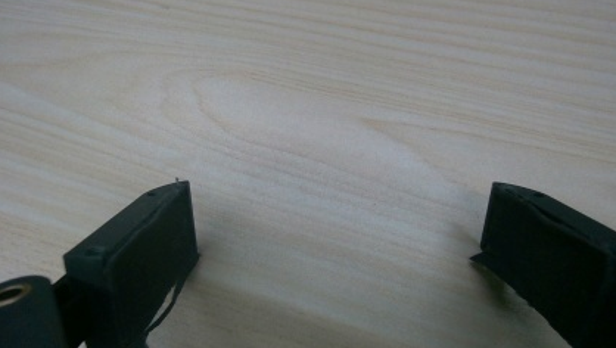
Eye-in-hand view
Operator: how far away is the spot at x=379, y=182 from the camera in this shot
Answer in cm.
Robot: 10.9 cm from the camera.
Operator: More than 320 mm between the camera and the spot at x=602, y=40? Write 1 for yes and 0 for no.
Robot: 0
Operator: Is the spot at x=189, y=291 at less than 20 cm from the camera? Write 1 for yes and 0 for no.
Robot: 1
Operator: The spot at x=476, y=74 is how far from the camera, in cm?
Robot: Around 13.1 cm.
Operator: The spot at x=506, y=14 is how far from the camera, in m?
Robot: It's about 0.149 m away.
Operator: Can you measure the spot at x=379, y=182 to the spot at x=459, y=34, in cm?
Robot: 8.5 cm
